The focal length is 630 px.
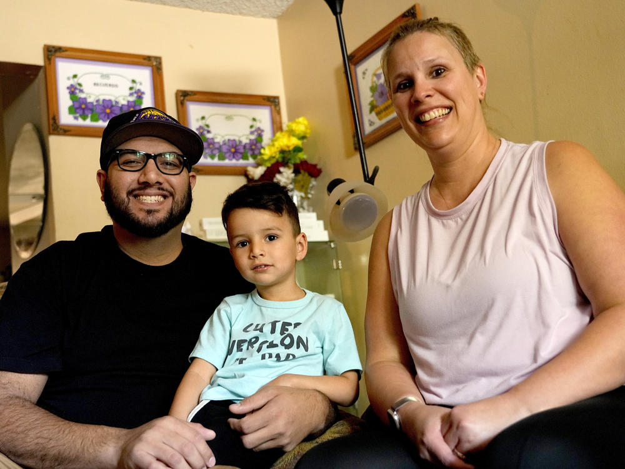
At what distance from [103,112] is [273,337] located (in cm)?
202

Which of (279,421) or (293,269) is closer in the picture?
(279,421)

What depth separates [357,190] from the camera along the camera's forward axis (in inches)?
81.0

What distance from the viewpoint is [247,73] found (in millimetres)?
3457

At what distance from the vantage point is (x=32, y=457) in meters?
1.36

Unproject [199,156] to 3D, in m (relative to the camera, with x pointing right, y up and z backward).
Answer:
(-0.35, 0.24, -1.92)

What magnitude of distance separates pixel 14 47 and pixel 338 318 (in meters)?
2.31

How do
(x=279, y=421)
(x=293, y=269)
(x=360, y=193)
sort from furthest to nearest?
(x=360, y=193) > (x=293, y=269) > (x=279, y=421)

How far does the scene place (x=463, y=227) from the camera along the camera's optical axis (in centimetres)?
123

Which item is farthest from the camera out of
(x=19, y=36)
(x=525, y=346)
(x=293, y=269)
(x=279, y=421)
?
(x=19, y=36)

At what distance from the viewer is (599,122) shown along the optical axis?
66.0 inches

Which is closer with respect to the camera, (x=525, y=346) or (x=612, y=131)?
(x=525, y=346)

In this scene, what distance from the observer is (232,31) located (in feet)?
11.3

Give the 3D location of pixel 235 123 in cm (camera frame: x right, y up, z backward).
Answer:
(-41, 59, -334)

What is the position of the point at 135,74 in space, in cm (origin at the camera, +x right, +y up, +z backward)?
(-89, 80, -315)

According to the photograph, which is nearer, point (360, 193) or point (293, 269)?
point (293, 269)

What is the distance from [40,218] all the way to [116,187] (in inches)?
69.0

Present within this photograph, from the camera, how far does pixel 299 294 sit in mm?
1607

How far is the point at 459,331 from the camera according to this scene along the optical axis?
1168mm

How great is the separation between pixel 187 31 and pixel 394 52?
224 centimetres

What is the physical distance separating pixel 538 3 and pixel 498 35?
0.17 meters

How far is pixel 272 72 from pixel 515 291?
2.70 meters

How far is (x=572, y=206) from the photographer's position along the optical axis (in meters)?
1.08
